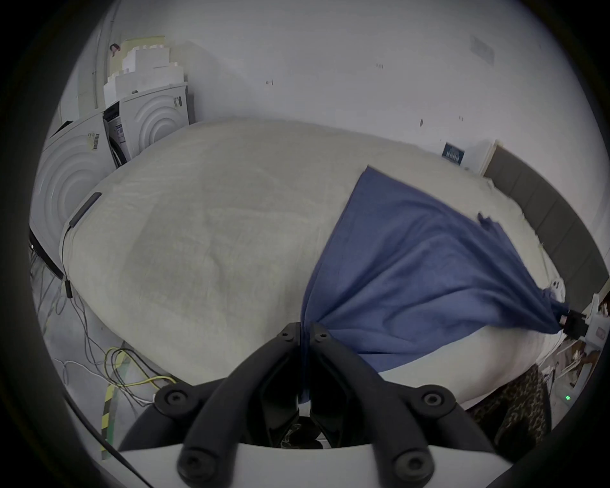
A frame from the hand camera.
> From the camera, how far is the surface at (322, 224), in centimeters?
Maybe 29.6 cm.
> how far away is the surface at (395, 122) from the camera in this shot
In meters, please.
Close to 0.880 m.
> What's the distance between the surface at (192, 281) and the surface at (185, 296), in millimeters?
My estimate is 22 mm.
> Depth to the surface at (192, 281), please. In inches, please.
The depth is 8.1 in.
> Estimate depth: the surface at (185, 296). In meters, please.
The depth is 0.190 m.
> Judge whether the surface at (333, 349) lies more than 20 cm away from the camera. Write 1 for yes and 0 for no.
0
